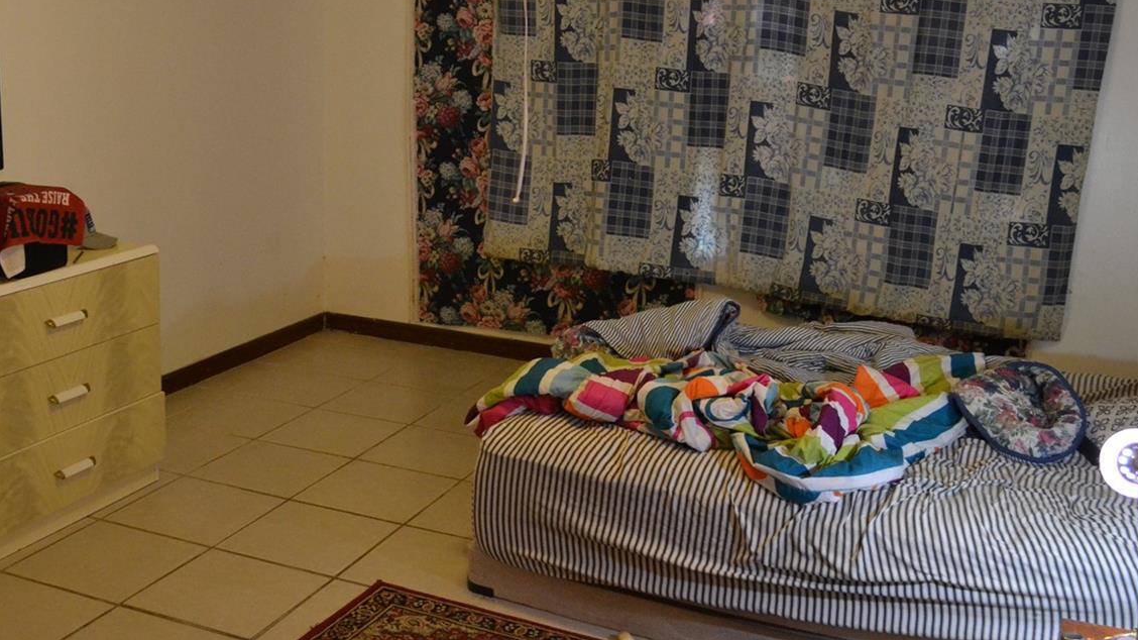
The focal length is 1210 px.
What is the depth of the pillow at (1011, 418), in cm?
285.8
